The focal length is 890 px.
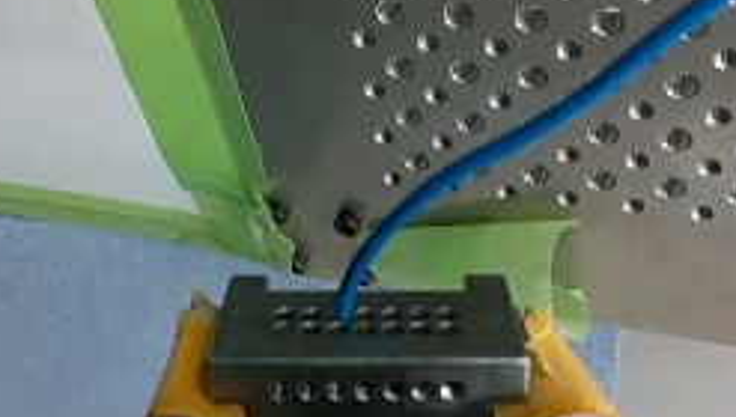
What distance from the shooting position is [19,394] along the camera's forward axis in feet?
1.65

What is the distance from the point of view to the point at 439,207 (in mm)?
320

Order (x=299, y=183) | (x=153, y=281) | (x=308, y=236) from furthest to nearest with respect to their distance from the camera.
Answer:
(x=153, y=281) > (x=308, y=236) > (x=299, y=183)

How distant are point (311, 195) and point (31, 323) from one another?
8.43 inches

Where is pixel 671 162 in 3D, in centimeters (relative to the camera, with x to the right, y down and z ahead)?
(9.1, -1.4, 27.1)

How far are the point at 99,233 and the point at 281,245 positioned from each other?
10.9 cm

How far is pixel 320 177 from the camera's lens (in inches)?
12.91

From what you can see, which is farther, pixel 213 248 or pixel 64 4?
pixel 213 248

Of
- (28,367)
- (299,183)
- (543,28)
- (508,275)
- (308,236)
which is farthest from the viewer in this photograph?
(28,367)

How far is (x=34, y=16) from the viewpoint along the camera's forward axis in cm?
31.4

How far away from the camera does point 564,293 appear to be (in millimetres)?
332

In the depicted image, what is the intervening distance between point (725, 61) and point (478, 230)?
4.19 inches

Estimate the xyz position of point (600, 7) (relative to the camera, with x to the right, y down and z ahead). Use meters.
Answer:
(0.061, -0.053, 0.238)

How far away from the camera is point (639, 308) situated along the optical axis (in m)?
0.33

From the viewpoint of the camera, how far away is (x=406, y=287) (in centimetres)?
34.6

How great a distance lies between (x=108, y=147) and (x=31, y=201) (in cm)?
7.7

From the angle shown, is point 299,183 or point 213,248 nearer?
point 299,183

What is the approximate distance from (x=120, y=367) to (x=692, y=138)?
331 millimetres

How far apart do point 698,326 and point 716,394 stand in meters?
0.22

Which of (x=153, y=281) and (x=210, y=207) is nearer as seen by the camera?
(x=210, y=207)

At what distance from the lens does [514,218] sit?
31.3 cm

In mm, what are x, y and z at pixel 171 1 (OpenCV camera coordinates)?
(-63, -66, 285)

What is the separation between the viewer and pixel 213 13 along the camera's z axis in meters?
0.28
